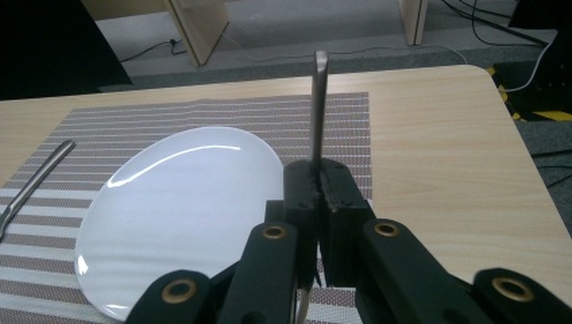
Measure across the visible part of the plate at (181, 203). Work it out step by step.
Physical span ≈ 20.0 cm
Edge pixels: (74, 264), (279, 162)
Span in pixels = √((279 − 74)² + (264 − 162)²) = 229 px
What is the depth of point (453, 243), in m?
0.221
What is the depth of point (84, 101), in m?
0.463
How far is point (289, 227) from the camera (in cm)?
7.1
